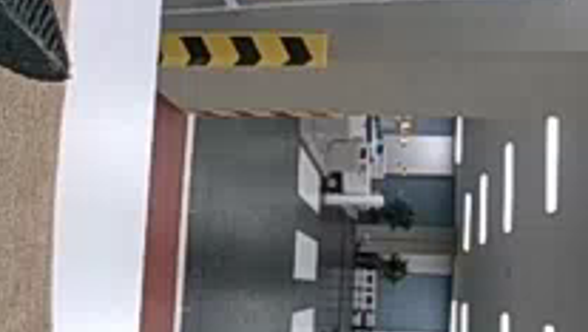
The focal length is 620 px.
The nearer to the camera, of the spot at (390, 265) and the spot at (103, 307), is the spot at (103, 307).
Between the spot at (561, 168) and the spot at (333, 177), the one that comes first in depth is the spot at (561, 168).
The depth of the spot at (569, 256) is 5.53 metres.
The direct distance between the spot at (103, 307) and the spot at (333, 177) works out to 8.68 metres.
Of the spot at (222, 24) and the spot at (188, 248), the one with the larger depth is the spot at (188, 248).
